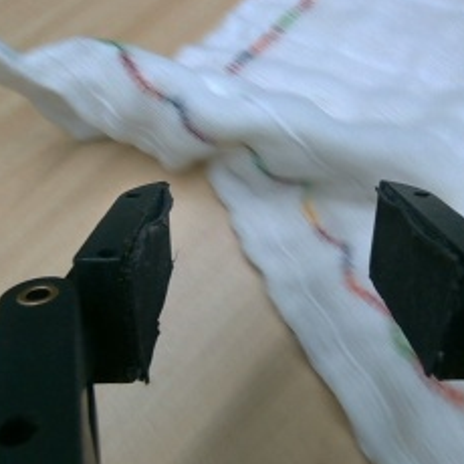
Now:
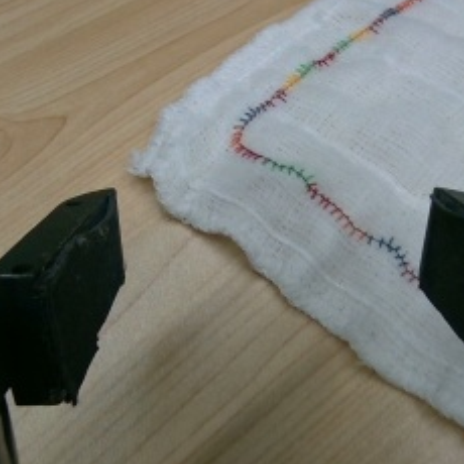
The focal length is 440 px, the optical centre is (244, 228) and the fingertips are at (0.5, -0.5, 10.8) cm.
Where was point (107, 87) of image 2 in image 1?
[27, 172]
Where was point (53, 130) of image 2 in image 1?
out of view
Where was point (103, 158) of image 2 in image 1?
[25, 240]
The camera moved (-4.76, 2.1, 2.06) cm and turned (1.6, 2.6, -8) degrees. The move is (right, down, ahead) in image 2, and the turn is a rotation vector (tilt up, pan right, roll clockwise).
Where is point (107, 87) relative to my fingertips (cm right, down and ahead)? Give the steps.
Match in image 1: (27, 172)
Lens distortion: small
With the camera's turn undone = (27, 172) rotated by (-1.6, -2.6, 8) degrees = (12, 152)
Disparity in x = 12 − 107 = -95 px
Pixels from centre = 12 − 244 = -232 px
Depth = (focal length × move right − pixels from centre × move ahead) / disparity = (440 × (-4.76) − (-232) × 2.06) / (-95) = (-2094.4 − (-477.92)) / (-95) = -1616.48 / (-95) = 17.0 cm
Right of the camera = (x − centre x) × depth / focal length = (107 − 244) × 17.0 / 440 = -5.3 cm
Down from the camera = (y − centre y) × depth / focal length = (87 − 228) × 17.0 / 440 = -5.4 cm
Offset = (right, down, depth) − fingertips = (-5.3, -5.4, 17.0) − (0.5, -0.5, 10.8) = (-5.8, -4.9, 6.2) cm
If I closed now, would that point be between the fingertips? no
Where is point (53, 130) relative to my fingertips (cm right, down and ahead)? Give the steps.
Match in image 1: out of view, so can't triangulate
Depth by eye ≈ 15.7 cm
Right of the camera = (x − centre x) × depth / focal length = (53 − 244) × 15.7 / 440 = -6.8 cm
Down from the camera = (y − centre y) × depth / focal length = (130 − 228) × 15.7 / 440 = -3.5 cm
Offset = (right, down, depth) − fingertips = (-6.8, -3.5, 15.7) − (0.5, -0.5, 10.8) = (-7.3, -3.0, 4.9) cm
If I closed now, would that point be between the fingertips? no
